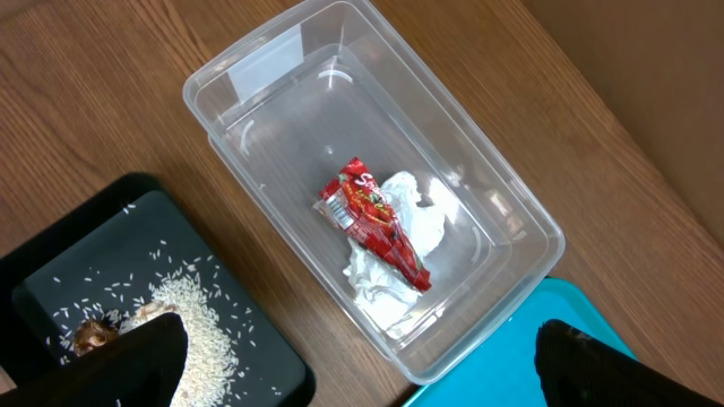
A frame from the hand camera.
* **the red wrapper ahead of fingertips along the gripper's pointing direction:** 0.229 m
